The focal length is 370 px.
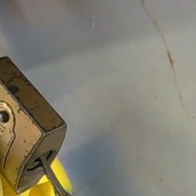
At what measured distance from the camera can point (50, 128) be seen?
0.091 meters

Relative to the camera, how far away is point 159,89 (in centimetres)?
9.2

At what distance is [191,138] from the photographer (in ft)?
0.290

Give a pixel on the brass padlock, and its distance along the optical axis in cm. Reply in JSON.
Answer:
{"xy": [14, 124], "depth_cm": 9.4}

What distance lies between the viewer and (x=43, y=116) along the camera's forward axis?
92 mm

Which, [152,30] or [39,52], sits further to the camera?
[39,52]

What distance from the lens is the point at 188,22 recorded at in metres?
0.072

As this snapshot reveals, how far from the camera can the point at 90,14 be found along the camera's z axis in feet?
0.345

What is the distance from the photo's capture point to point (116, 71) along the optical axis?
107 millimetres

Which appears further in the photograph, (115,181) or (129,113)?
(115,181)

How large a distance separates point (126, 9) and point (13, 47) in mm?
124

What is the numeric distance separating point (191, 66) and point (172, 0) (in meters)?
0.014

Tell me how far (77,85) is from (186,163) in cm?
5.8

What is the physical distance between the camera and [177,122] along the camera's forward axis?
3.57 inches

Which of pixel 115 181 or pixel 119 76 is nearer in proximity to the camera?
pixel 119 76

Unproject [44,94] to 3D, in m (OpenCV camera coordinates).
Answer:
(-0.027, -0.002, 0.188)

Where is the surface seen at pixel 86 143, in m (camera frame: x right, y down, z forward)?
(-0.005, 0.020, 0.164)

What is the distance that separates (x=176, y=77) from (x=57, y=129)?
0.032 m
